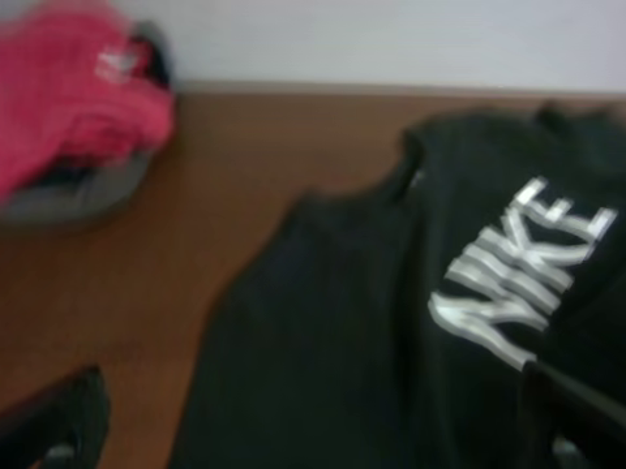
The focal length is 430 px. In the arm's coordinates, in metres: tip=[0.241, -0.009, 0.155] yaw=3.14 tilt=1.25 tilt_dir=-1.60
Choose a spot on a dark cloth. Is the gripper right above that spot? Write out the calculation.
Dark cloth: at (341, 325)
Spot straight below the gripper: below the picture
Error right in the picture ≈ 0.032 m
Error up in the picture ≈ 0.129 m
Picture right, in the arm's axes = (cos(yaw), sin(yaw)) = (cos(3.14), sin(3.14)) = (-1.000, 0.002)
Picture up, in the arm's axes = (-sin(yaw), cos(yaw)) = (-0.002, -1.000)
Move = error right · picture right + error up · picture up = 0.032 · (-1.000, 0.002) + 0.129 · (-0.002, -1.000) = (-0.032, -0.129) m
New position = tip + move = (0.241, -0.009) + (-0.032, -0.129) = (0.209, -0.138) m
Length of the move = √((-0.032)² + (-0.129)²) = 0.133 m
Lined up (within 0.02 m)? 0.133 ≥ 0.02, so no
